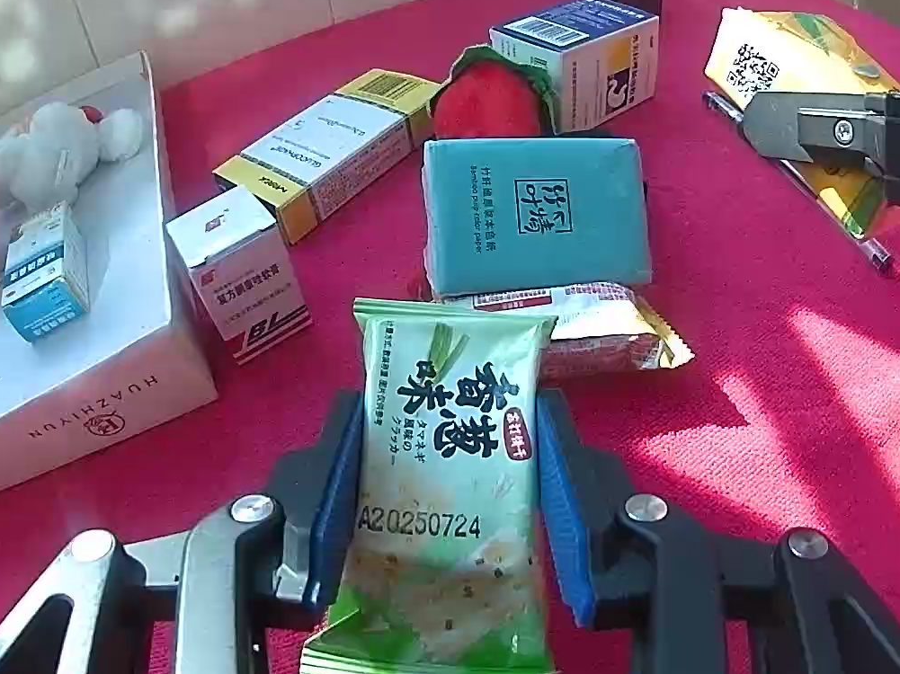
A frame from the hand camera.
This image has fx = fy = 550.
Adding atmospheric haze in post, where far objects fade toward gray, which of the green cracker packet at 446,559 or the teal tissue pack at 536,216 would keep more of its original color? the green cracker packet
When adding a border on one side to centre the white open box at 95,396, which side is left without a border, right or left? right
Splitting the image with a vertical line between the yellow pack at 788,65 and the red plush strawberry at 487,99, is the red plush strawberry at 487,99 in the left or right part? left
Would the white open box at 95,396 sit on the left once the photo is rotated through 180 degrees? no
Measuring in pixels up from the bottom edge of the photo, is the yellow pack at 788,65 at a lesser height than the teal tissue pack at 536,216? no
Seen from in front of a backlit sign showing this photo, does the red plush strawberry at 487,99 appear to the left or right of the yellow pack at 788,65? left
